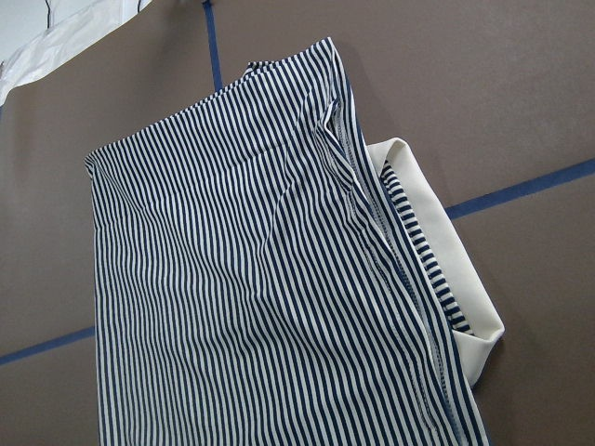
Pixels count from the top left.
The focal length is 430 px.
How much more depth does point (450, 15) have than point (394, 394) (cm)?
7.3
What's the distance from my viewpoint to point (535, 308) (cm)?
27.2
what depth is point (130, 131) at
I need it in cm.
50.9
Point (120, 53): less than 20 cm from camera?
no
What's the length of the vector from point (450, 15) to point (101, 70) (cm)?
44.5
